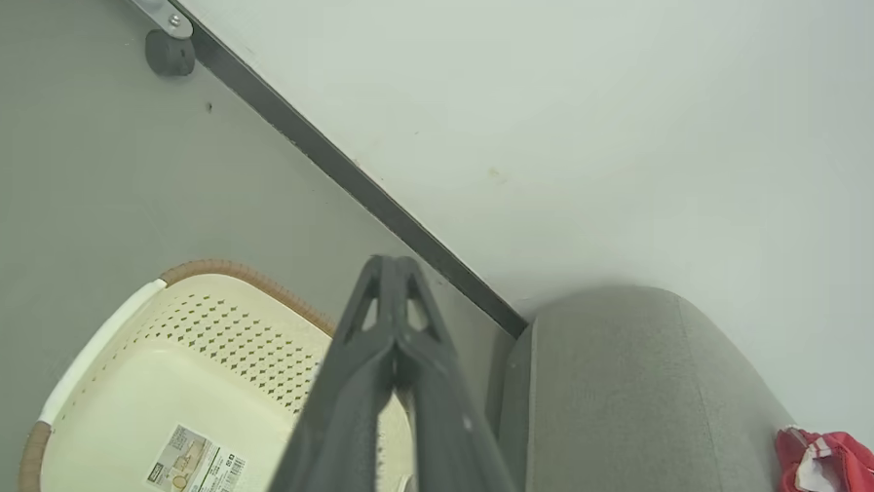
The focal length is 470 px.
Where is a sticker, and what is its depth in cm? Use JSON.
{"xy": [197, 470], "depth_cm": 46.9}
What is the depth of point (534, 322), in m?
0.821
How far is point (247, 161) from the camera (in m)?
0.671
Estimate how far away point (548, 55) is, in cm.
56.5
